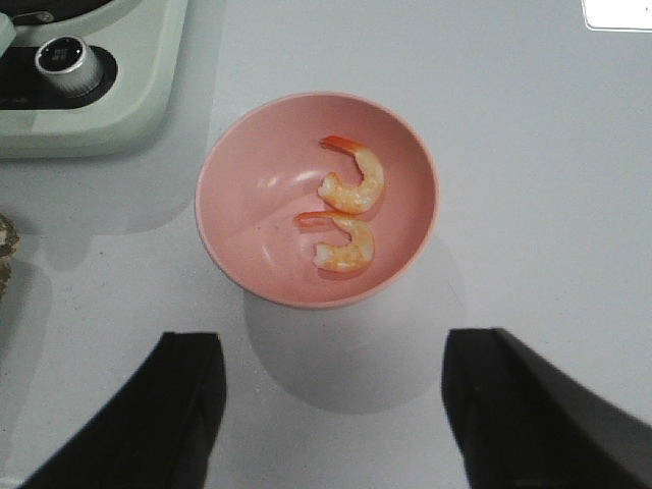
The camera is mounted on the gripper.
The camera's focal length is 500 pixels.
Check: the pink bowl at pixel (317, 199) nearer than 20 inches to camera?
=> yes
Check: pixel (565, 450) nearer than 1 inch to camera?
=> no
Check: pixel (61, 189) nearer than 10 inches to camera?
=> no
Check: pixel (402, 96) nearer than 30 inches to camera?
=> yes
